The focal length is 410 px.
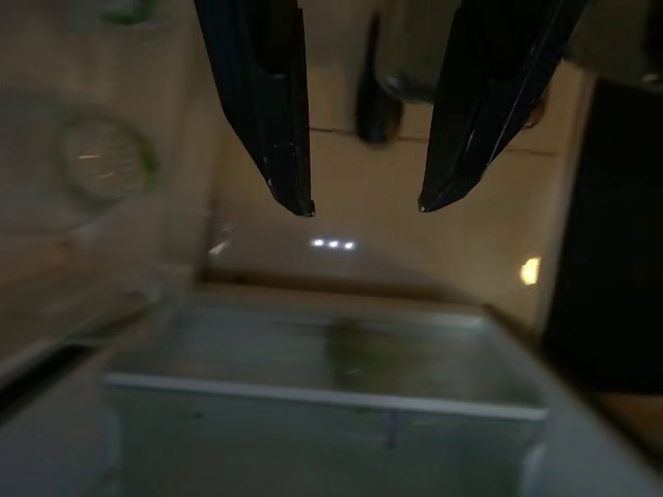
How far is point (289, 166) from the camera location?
0.08 meters

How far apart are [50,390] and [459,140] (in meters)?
0.39

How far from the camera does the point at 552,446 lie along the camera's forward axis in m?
0.41

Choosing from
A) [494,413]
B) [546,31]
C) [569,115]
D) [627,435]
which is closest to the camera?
[546,31]

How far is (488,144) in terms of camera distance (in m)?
0.08

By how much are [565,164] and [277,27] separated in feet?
2.37

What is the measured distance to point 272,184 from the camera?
0.293ft

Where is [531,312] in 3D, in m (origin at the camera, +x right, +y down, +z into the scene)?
(0.360, 0.100, 0.726)

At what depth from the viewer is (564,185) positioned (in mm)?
672

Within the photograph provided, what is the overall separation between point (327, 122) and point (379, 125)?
0.291ft

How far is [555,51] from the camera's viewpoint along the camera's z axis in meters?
0.06

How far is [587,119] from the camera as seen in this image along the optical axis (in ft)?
2.11

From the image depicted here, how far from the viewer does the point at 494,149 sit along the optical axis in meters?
0.08

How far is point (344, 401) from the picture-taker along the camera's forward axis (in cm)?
41.0

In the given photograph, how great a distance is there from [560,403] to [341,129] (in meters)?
0.48

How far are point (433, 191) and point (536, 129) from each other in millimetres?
655

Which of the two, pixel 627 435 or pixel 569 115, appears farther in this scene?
pixel 569 115

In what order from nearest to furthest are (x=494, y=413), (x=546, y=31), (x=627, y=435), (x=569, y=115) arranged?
(x=546, y=31), (x=627, y=435), (x=494, y=413), (x=569, y=115)

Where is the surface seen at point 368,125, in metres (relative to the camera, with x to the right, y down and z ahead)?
(0.059, -0.201, 0.629)

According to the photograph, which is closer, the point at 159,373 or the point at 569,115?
the point at 159,373

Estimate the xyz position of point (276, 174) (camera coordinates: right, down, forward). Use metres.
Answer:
(-0.011, -0.017, 0.085)

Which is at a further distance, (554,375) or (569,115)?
(569,115)
